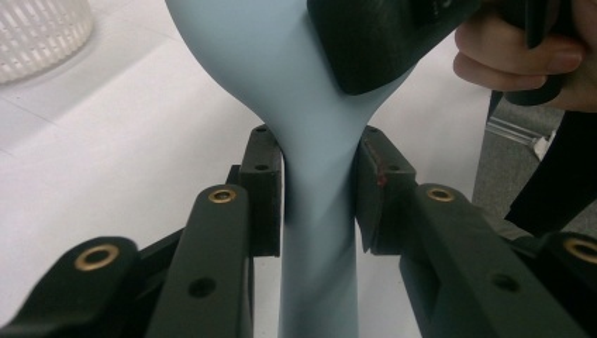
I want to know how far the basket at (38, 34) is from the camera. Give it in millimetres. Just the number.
219

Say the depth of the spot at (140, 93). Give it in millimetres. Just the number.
233

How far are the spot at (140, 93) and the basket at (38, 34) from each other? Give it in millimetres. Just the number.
78

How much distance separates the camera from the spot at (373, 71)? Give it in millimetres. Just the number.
66

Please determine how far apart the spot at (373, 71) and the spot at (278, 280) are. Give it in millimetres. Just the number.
130

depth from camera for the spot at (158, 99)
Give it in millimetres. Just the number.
231

